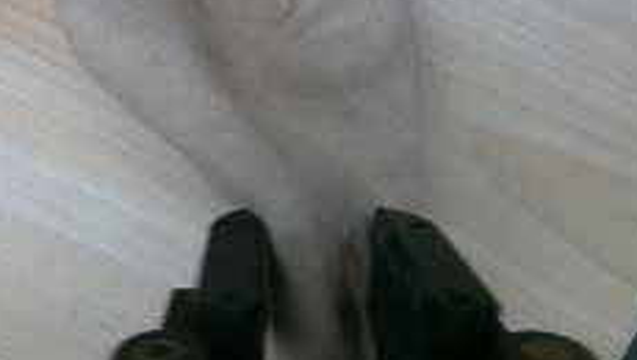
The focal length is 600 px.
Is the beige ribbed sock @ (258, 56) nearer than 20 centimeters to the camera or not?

Yes

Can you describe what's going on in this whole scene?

A black two-fingered gripper is pinching a piece of beige ribbed fabric that looks like a sock. Behind it is a pale surface with a wood-grain pattern. The picture is somewhat blurry.

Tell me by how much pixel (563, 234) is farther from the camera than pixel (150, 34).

Around 4 centimeters deeper.

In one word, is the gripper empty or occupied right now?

Occupied

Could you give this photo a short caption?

Gripper holding a beige sock

